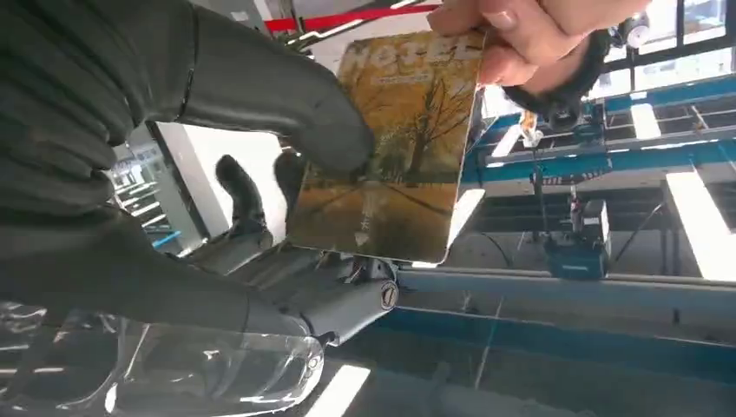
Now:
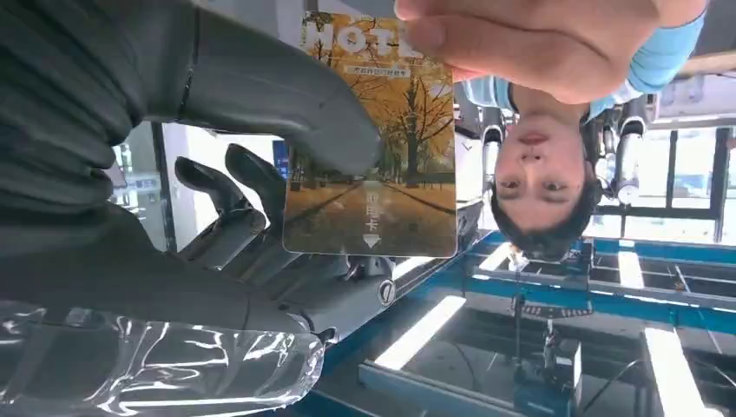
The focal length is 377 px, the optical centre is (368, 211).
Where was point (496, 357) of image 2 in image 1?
[524, 235]
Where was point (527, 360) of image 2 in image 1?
[554, 230]
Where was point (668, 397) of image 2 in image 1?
[694, 231]
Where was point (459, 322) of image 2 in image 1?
[483, 213]
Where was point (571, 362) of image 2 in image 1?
[598, 220]
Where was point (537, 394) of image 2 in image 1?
[570, 257]
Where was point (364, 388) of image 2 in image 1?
[408, 290]
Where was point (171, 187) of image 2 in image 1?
[172, 152]
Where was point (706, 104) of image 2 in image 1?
out of view
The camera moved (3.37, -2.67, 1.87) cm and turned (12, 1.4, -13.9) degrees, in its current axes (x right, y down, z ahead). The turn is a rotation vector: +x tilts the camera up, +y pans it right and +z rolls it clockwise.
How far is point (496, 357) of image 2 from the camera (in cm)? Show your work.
In image 1: (524, 235)
Lens distortion: small
Without the rotation = (524, 235) rotated by (-12, -1.4, 13.9) degrees = (500, 353)
Parallax in x = 500 - 496 = 4 px, too small to triangulate
Depth by eye ~ 281.1 cm
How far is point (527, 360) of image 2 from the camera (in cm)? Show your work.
In image 1: (554, 230)
Lens distortion: small
Without the rotation = (554, 230) rotated by (-12, -1.4, 13.9) degrees = (531, 355)
Parallax in y = 355 - 360 = -5 px, too small to triangulate
Depth by eye ~ 184.2 cm
